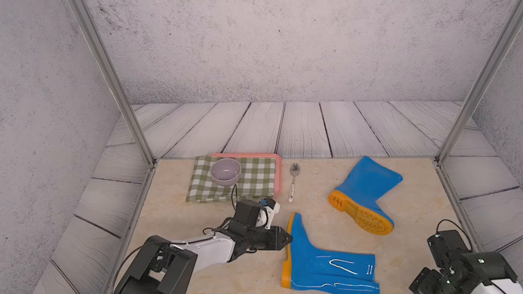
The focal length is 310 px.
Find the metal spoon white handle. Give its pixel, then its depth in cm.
(294, 169), 118.2 cm
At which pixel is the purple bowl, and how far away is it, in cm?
(223, 172), 114.0 cm
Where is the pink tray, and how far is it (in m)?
(278, 157), 1.229 m
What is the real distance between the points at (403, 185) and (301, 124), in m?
0.45
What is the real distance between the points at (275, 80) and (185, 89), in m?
0.31
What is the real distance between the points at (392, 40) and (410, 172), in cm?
51.0
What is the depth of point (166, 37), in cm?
91.0
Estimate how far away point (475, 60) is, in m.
0.96
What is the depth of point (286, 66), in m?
0.98
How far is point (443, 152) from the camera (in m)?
1.22
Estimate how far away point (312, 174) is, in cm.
118.4
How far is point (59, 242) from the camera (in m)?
0.76
